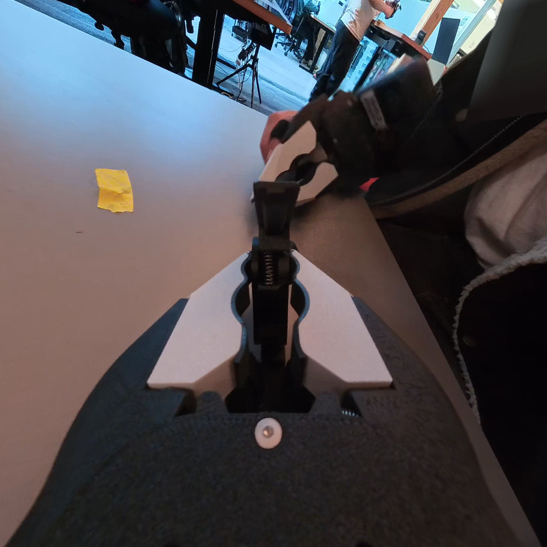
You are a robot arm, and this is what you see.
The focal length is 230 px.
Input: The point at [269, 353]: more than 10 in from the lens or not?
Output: no
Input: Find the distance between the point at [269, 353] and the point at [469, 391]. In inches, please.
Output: 10.2
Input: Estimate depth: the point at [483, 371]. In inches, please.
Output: 10.7
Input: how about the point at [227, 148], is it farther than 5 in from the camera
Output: yes
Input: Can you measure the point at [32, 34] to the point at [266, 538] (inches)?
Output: 21.0
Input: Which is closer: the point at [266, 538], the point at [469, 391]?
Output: point at [266, 538]
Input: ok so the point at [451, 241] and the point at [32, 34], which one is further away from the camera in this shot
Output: point at [451, 241]
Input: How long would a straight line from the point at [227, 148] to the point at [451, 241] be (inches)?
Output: 16.5
